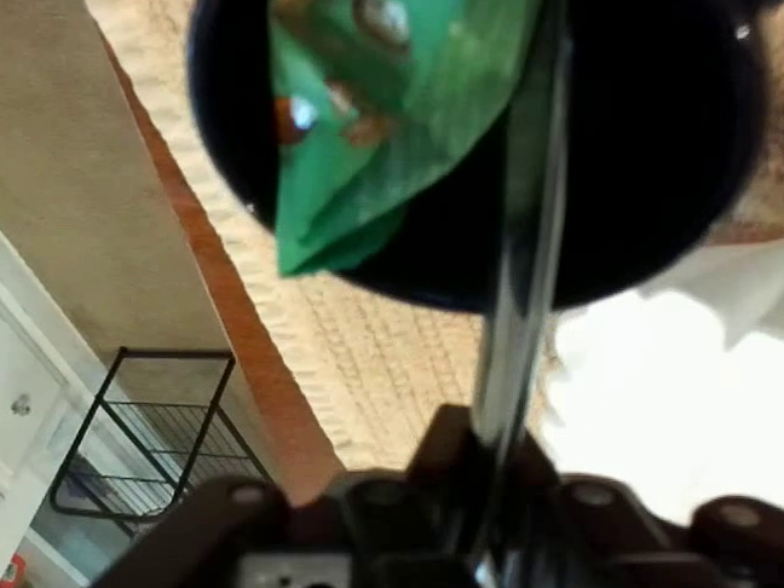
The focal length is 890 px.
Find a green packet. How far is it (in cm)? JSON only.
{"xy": [409, 81], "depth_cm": 12.9}
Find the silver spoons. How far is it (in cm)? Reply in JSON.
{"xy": [524, 252], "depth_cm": 14.2}
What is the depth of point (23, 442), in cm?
179.0
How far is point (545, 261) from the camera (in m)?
0.139
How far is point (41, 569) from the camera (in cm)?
201.5
